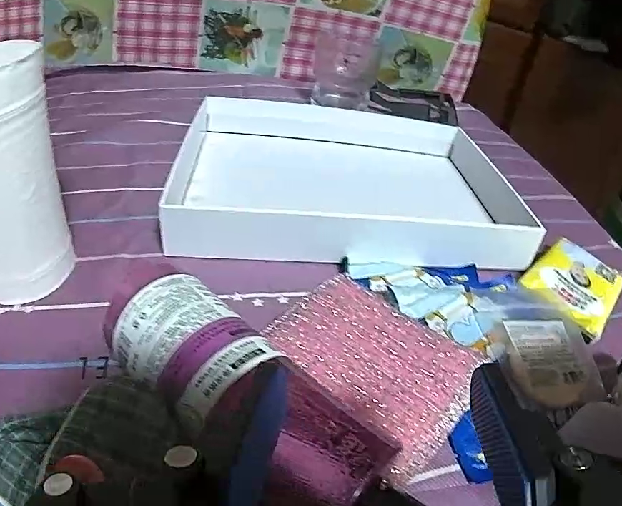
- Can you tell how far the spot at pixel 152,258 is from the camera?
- ~10.7 inches.
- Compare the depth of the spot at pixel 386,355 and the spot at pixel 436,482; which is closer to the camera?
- The spot at pixel 436,482.
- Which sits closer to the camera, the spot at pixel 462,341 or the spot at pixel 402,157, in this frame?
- The spot at pixel 462,341.
